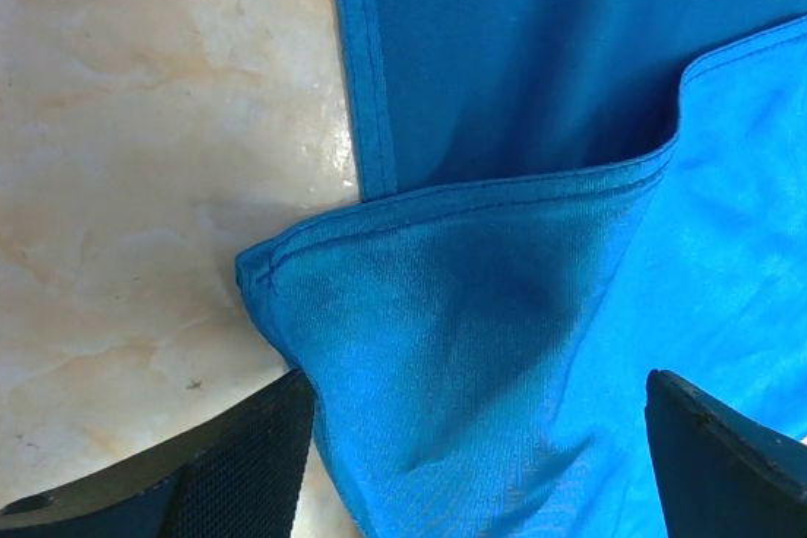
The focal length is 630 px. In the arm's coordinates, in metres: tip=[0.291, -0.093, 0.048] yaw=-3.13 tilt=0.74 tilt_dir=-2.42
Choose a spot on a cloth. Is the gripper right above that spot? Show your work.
Cloth: at (586, 243)
Going straight down, the gripper lands at: (421, 343)
Error right in the image: about 0.048 m
Error up in the image: about 0.022 m
Image right, in the arm's axes = (cos(yaw), sin(yaw)) = (cos(-3.13), sin(-3.13)) = (-1.000, -0.012)
Image up, in the arm's axes = (-sin(yaw), cos(yaw)) = (0.012, -1.000)
Move = error right * image right + error up * image up = 0.048 * (-1.000, -0.012) + 0.022 * (0.012, -1.000) = (-0.048, -0.023) m
Target = tip + move = (0.291, -0.093) + (-0.048, -0.023) = (0.243, -0.116) m
Length of the move = sqrt((-0.048)^2 + (-0.023)^2) = 0.053 m
Lined up (within 0.02 m)? 0.053 >= 0.02, so no
